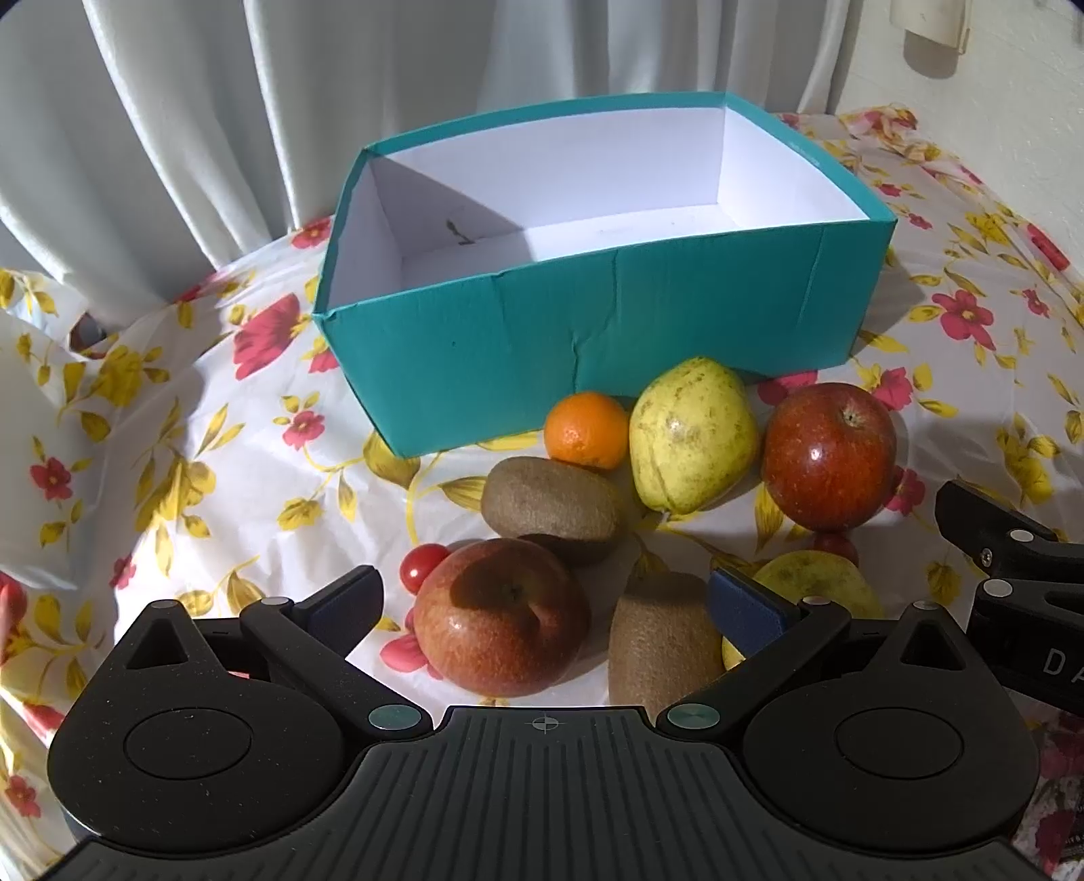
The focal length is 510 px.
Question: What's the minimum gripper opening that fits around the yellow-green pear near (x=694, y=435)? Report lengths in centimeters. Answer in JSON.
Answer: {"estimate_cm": 5.9}

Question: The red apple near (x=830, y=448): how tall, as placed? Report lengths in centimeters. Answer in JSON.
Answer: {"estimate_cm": 5.4}

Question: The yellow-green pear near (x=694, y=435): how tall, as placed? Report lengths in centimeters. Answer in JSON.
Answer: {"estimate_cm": 5.6}

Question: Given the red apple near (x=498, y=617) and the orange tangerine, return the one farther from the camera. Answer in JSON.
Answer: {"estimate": "orange tangerine"}

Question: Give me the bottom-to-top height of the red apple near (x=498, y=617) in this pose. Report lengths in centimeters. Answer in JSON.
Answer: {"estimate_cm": 5.4}

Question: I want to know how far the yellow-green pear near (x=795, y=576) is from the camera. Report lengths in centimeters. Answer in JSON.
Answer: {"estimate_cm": 16.6}

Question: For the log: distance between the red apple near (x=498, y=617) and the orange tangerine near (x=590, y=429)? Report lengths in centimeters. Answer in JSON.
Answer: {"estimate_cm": 10.0}

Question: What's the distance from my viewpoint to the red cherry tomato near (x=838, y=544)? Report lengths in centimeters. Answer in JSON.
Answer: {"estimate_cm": 20.2}

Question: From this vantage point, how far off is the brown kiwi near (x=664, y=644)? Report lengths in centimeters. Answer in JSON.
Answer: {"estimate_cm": 17.2}

